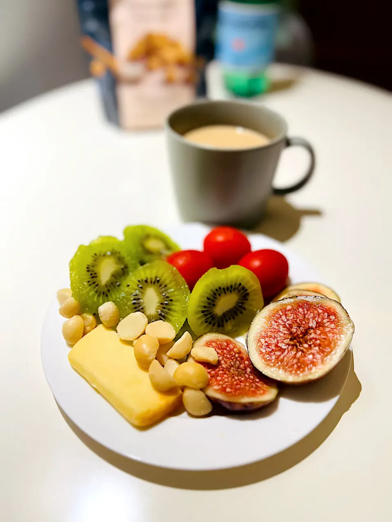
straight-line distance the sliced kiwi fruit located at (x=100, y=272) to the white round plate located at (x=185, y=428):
11 cm
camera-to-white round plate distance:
33 cm
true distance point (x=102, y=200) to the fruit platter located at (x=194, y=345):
19 cm
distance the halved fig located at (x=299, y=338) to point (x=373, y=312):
7 cm
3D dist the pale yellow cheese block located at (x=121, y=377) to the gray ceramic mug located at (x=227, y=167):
16 cm
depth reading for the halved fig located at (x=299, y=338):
38 cm
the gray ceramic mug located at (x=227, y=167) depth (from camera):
43 cm
